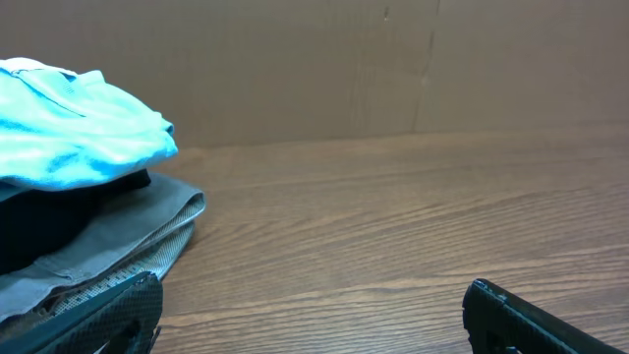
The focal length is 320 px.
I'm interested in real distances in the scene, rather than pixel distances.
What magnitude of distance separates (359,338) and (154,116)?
0.264 meters

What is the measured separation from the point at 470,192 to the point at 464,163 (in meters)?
0.100

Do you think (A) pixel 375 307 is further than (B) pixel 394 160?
No

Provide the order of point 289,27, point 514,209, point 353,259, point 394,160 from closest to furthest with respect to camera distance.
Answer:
point 353,259 → point 514,209 → point 289,27 → point 394,160

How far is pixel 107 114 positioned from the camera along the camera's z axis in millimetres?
263

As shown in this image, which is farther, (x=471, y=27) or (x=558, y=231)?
(x=471, y=27)

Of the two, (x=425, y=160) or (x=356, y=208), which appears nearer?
(x=356, y=208)

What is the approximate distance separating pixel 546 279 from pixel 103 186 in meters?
0.452

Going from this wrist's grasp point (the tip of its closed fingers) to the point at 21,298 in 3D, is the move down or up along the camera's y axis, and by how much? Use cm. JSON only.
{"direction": "down", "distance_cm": 4.1}

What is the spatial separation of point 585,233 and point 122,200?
1.759ft

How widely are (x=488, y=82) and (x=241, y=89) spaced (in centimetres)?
50.1

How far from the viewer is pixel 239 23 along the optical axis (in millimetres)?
505

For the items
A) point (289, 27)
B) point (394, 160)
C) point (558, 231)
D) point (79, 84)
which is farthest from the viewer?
point (394, 160)

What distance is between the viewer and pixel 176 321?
0.279m

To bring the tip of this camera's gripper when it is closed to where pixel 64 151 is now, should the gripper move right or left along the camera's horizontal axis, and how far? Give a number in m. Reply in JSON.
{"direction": "left", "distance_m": 0.170}

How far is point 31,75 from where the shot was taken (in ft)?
0.810

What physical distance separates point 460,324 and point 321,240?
165 mm

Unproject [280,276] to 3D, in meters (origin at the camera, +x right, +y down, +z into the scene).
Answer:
(-0.036, 0.101, 0.327)

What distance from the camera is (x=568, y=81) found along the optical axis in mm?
696

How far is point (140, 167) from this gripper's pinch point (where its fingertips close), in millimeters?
215

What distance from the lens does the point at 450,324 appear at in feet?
0.926

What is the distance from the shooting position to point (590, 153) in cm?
61.3

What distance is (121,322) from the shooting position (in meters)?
0.076

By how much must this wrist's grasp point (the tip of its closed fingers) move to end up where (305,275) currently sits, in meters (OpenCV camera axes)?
(-0.010, 0.067, 0.233)

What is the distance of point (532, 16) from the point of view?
23.77 inches

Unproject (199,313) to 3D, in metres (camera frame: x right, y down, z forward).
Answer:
(-0.105, 0.122, 0.286)

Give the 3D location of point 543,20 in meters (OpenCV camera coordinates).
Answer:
(0.441, -0.305, 0.613)
